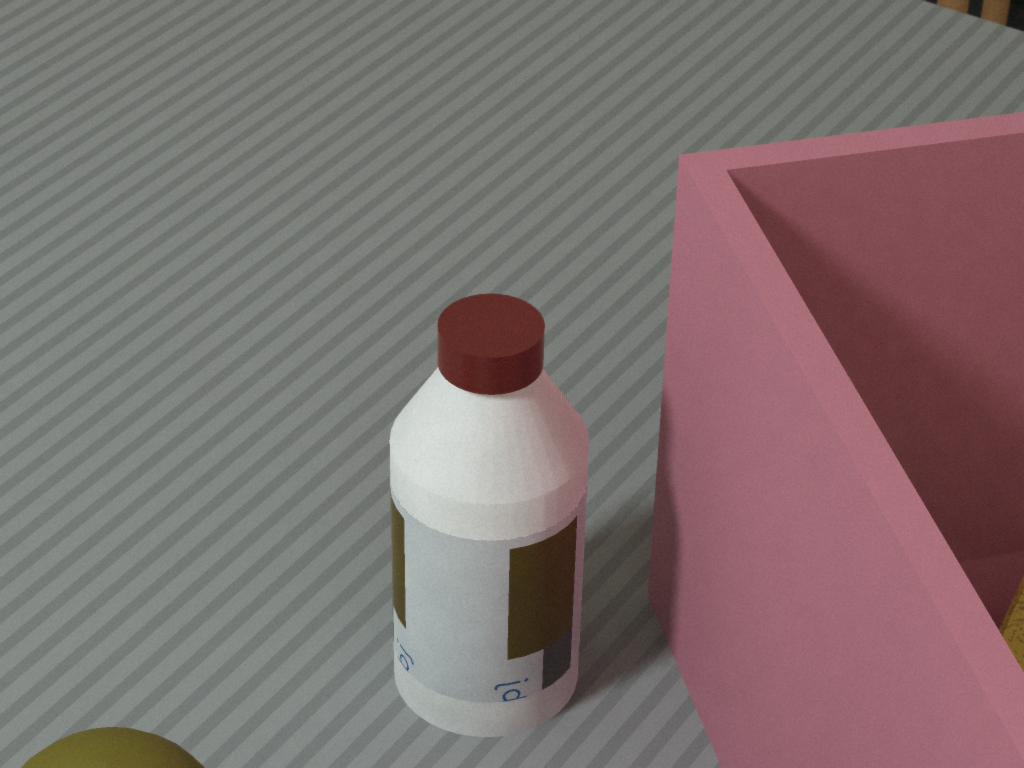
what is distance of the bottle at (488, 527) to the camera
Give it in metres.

Roughly 0.664 meters.

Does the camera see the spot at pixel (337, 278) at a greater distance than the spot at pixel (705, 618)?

Yes.

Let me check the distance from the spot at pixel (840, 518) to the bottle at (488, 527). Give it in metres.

Roughly 0.127 meters.

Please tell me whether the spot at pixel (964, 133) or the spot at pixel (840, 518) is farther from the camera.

The spot at pixel (964, 133).

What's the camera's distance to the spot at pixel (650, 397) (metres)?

Roughly 0.849 meters.

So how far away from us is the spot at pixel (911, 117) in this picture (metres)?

Roughly 1.004 meters.

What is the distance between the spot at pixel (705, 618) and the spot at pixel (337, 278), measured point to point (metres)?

Roughly 0.262 meters.

